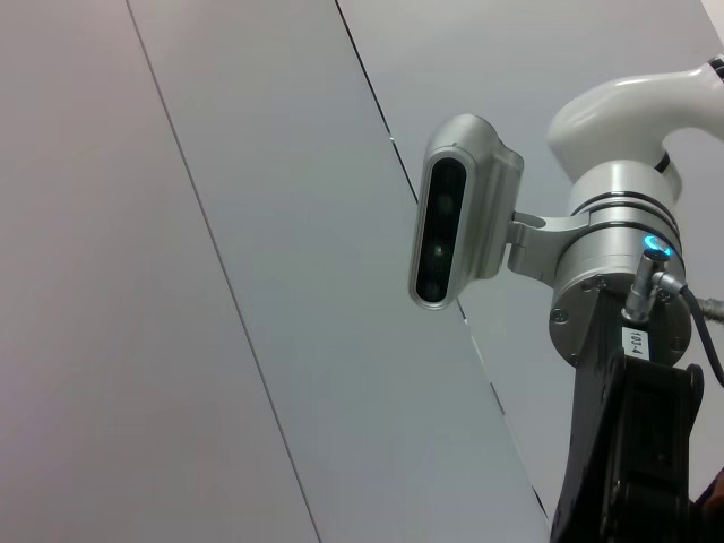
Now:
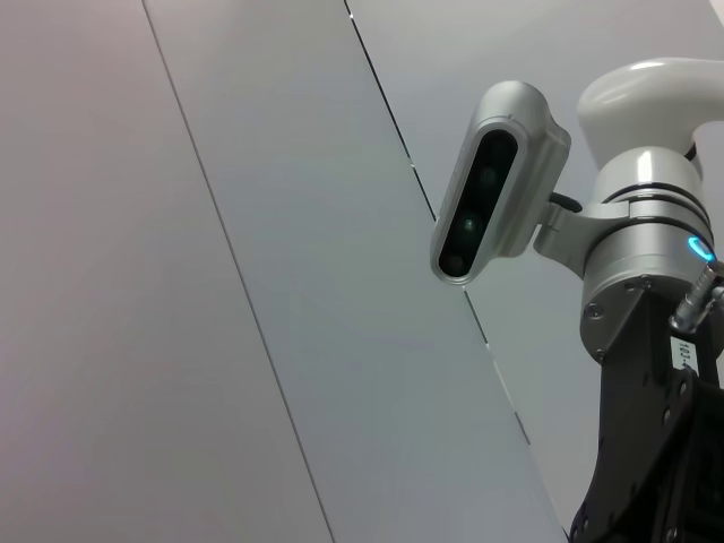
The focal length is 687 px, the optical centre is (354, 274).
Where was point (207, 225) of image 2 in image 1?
[181, 196]
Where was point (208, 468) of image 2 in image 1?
[182, 437]
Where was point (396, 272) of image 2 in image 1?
[373, 244]
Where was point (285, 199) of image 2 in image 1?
[261, 171]
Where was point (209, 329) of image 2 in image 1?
[183, 300]
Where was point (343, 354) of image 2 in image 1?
[319, 326]
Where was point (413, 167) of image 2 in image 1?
[392, 141]
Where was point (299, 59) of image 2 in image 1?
[276, 28]
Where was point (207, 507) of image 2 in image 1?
[181, 475]
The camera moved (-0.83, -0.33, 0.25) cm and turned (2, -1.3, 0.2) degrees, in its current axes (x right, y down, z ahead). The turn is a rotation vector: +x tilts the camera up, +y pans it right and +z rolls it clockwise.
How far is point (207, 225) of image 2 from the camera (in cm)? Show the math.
Same point in image 1: (181, 196)
Lens distortion: small
Without the rotation = (181, 196) rotated by (-2, 1.3, -0.2) degrees = (198, 221)
Parallax in x = 198 - 207 = -9 px, too small to triangulate
Estimated depth ≈ 61.9 cm
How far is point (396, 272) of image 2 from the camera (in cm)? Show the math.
Same point in image 1: (373, 244)
Lens distortion: small
Without the rotation = (373, 244) rotated by (-2, 1.3, -0.2) degrees = (389, 268)
Parallax in x = 389 - 396 = -7 px, too small to triangulate
Estimated depth ≈ 83.8 cm
